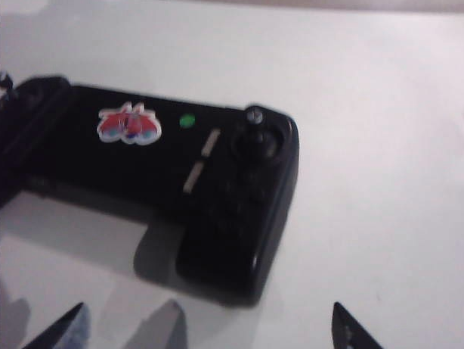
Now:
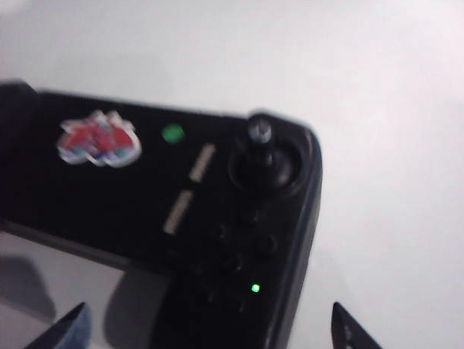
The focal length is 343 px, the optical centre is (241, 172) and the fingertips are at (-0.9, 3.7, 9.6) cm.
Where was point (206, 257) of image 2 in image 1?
[215, 203]
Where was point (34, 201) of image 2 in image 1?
[80, 169]
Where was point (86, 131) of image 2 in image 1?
[119, 117]
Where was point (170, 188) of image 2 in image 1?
[186, 161]
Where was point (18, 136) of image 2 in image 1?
[62, 120]
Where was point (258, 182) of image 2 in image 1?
[252, 154]
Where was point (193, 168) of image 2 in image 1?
[204, 146]
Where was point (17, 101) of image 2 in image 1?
[60, 93]
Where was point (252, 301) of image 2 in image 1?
[246, 229]
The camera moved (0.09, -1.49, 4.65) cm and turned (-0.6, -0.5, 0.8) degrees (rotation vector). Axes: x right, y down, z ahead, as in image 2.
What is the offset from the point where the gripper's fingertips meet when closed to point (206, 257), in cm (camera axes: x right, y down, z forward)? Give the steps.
Same point in image 1: (215, 203)
Lens distortion: small
Corrected for the turn = (215, 203) rotated by (0.6, 0.5, -0.8) degrees = (218, 200)
Parallax in y = 200 - 257 = -57 px
Pixels from centre = 200 - 172 = 28 px
Depth = (focal length * move down - pixels from centre * move ahead) / parallax = (343 * (-1.49) - 28 * 4.65) / (-57) = (-511.07 - 130.2) / (-57) = -641.27 / (-57) = 11.3 cm
Right of the camera = (x - centre x) * depth / focal length = (206 - 241) * 11.3 / 343 = -1.2 cm
Down from the camera = (y - centre y) * depth / focal length = (257 - 172) * 11.3 / 343 = 2.8 cm
Offset = (right, down, depth) - fingertips = (-1.2, 2.8, 11.3) - (-0.9, 3.7, 9.6) = (-0.3, -0.9, 1.7) cm
Between the fingers? no
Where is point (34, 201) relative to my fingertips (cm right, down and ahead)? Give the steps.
Same point in image 1: (80, 169)
Lens distortion: small
Corrected for the turn = (80, 169) rotated by (0.6, 0.5, -0.8) degrees = (84, 168)
Parallax in x = 84 - 34 = 50 px
Pixels from centre = 84 - 241 = -157 px
Depth = (focal length * move right - pixels from centre * move ahead) / parallax = (343 * 0.09 - (-157) * 4.65) / 50 = (30.87 - (-730.05)) / 50 = 760.92 / 50 = 15.2 cm
Right of the camera = (x - centre x) * depth / focal length = (34 - 241) * 15.2 / 343 = -9.2 cm
Down from the camera = (y - centre y) * depth / focal length = (201 - 172) * 15.2 / 343 = 1.3 cm
Offset = (right, down, depth) - fingertips = (-9.2, 1.3, 15.2) - (-0.9, 3.7, 9.6) = (-8.3, -2.4, 5.6) cm
Between the fingers? no
